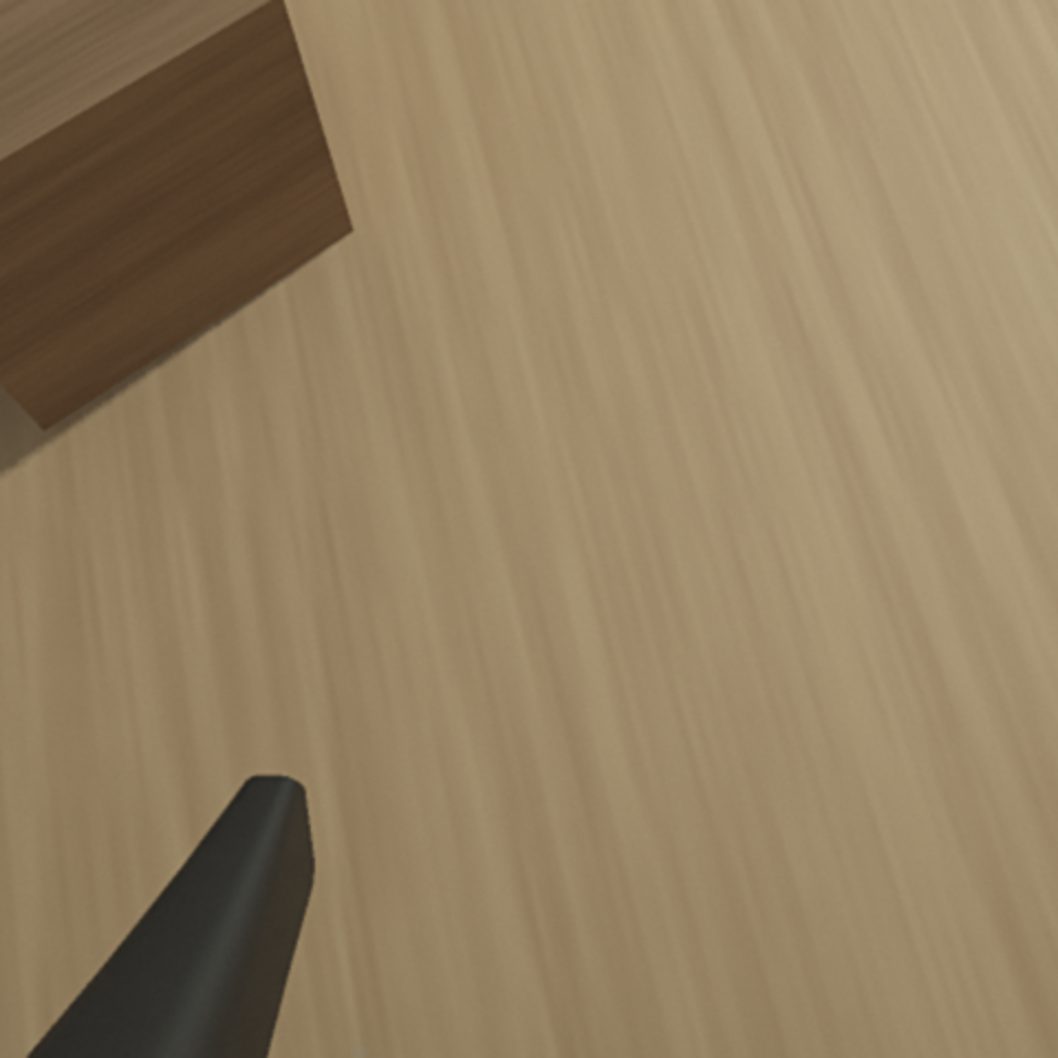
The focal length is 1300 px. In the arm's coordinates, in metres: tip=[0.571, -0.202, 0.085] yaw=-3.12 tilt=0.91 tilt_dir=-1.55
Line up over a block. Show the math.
Block: at (58, 164)
Spot straight below the gripper: (668, 888)
Gap right in the picture: about -0.071 m
Gap up in the picture: about 0.076 m
Picture right, in the arm's axes = (cos(yaw), sin(yaw)) = (cos(-3.12), sin(-3.12)) = (-1.000, -0.022)
Picture up, in the arm's axes = (-sin(yaw), cos(yaw)) = (0.022, -1.000)
Move = gap right * picture right + gap up * picture up = -0.071 * (-1.000, -0.022) + 0.076 * (0.022, -1.000) = (0.073, -0.074) m
Goal = tip + move = (0.571, -0.202) + (0.073, -0.074) = (0.644, -0.276) m
Distance to move = sqrt(0.073^2 + (-0.074)^2) = 0.104 m
Lined up to begin with (within 0.02 m)? 0.104 >= 0.02, so no
